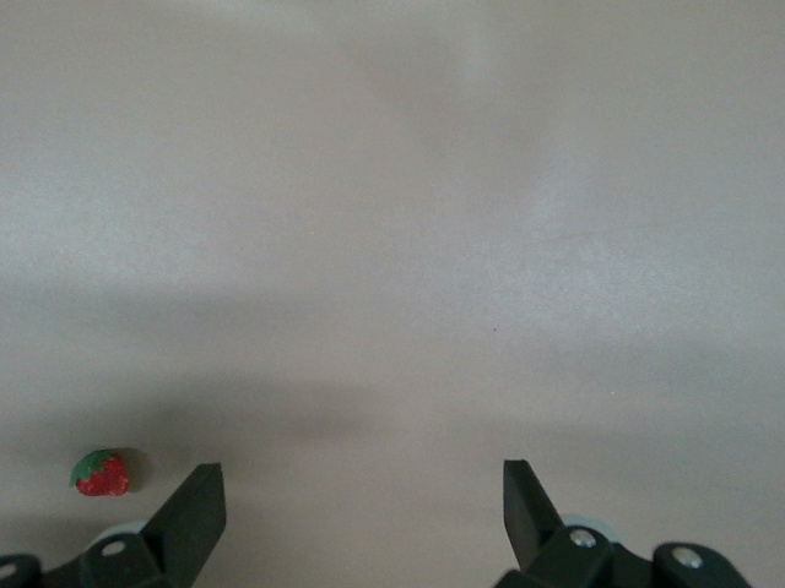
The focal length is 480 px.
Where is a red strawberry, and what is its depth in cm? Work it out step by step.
Location: (99, 474)
Edge pixels: (99, 451), (99, 495)
Span in pixels = 495 - 451 = 44 px
Actual span ≈ 2.9 cm
Depth = focal length * actual span / span in pixels = 480 * 2.9 / 44 = 31.6 cm
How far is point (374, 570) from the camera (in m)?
0.354
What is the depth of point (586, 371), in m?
0.359
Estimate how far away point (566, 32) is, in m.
0.354
